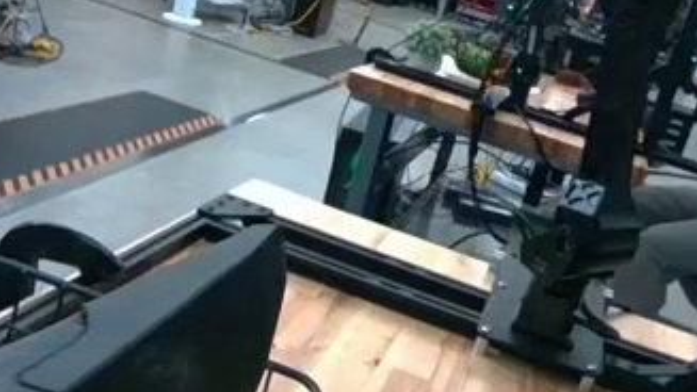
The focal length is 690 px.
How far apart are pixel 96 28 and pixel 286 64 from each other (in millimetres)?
1259

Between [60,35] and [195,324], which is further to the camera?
[60,35]

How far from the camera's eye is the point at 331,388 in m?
0.587

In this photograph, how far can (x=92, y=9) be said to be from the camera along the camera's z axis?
5.344 meters

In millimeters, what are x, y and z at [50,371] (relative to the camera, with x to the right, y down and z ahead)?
(-26, 15, 69)

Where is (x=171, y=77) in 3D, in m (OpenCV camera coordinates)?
(-1.030, -0.717, 4.346)

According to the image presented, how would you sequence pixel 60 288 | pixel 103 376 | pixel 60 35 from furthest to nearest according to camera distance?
pixel 60 35 > pixel 60 288 > pixel 103 376

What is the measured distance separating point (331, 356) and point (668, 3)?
1.419 ft

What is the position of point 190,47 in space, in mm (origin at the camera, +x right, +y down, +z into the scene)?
(-1086, -1057, 5101)

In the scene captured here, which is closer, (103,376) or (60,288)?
(103,376)

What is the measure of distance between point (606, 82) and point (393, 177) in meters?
1.675

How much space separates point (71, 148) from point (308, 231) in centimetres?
256.7

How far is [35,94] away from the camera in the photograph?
11.839 ft

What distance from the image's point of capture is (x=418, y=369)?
2.074 feet

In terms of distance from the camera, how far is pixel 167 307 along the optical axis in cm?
8.0

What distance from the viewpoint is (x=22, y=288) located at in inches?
24.17

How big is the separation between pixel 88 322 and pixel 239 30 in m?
5.845

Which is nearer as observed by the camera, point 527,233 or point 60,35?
point 527,233

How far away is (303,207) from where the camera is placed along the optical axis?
0.873 m

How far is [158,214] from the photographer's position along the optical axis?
2.723 meters

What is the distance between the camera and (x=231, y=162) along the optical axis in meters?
3.323

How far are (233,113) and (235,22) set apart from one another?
2.205 meters

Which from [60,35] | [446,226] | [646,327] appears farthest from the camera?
[60,35]
